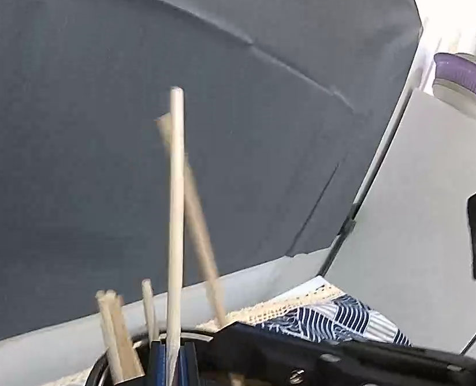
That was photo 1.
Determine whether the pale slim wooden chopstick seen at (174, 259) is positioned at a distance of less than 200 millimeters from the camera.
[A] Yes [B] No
A

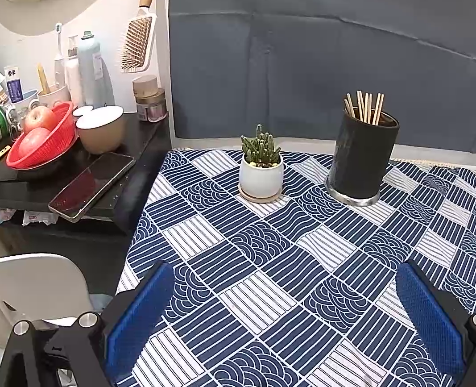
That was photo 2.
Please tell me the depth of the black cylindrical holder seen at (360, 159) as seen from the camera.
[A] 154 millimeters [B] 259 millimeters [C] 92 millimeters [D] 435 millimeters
D

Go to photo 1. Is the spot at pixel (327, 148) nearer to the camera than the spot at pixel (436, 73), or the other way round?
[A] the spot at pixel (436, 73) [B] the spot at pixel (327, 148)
B

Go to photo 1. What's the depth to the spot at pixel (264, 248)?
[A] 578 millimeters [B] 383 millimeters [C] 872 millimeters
A

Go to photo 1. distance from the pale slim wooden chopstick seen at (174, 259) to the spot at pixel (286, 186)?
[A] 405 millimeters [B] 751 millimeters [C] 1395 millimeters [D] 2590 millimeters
A

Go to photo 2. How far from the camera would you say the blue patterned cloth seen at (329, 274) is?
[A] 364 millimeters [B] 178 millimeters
A

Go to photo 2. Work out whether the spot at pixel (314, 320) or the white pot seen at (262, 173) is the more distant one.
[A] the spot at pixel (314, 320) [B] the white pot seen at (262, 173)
B

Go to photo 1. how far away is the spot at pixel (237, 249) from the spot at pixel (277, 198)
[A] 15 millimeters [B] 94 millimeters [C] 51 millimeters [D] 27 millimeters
B

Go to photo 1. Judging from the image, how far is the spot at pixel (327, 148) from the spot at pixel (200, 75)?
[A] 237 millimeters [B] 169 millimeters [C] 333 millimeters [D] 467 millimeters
C

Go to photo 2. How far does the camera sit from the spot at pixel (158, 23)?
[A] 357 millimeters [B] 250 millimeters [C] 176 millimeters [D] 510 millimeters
D

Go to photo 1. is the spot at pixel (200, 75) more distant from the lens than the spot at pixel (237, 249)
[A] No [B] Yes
A

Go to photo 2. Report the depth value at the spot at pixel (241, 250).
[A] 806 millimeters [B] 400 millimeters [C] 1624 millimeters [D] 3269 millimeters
B

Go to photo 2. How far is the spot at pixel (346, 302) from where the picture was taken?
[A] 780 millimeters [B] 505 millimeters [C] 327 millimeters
C

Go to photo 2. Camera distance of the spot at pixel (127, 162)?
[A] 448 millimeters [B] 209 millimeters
A

